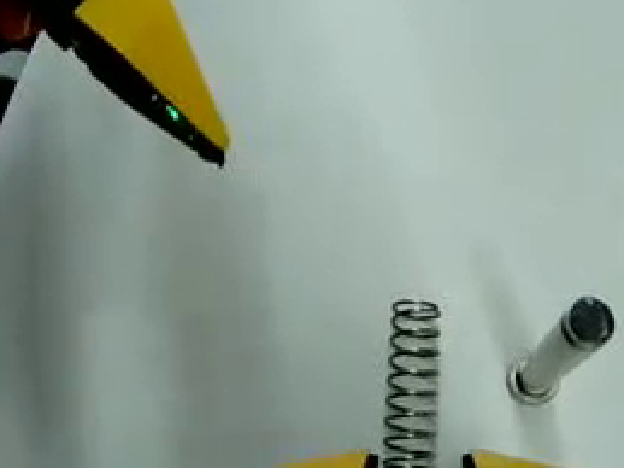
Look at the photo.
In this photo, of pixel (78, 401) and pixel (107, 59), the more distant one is pixel (78, 401).
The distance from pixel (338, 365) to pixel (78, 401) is 10 centimetres.
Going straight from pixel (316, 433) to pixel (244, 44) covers 18 centimetres.
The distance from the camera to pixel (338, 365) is 15 centimetres.
